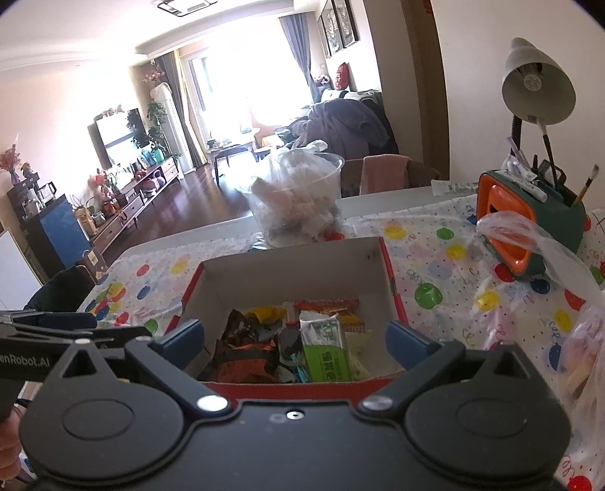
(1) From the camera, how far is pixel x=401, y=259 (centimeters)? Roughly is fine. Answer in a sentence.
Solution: The estimated depth of pixel x=401, y=259 from the camera is 48 cm.
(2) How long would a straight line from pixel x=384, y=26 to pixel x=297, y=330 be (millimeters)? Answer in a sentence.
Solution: Pixel x=297, y=330 lies at a distance from pixel x=384, y=26 of about 2152 mm.
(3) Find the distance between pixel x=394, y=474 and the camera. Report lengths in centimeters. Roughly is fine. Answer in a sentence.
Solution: Seen from the camera, pixel x=394, y=474 lies at a depth of 4 cm.
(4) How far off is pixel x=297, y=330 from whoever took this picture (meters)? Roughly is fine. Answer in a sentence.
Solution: Seen from the camera, pixel x=297, y=330 lies at a depth of 0.39 m.
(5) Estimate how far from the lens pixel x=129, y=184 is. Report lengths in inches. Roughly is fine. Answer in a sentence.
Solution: The range from the camera to pixel x=129, y=184 is 126 in.
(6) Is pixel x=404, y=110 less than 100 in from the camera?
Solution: yes
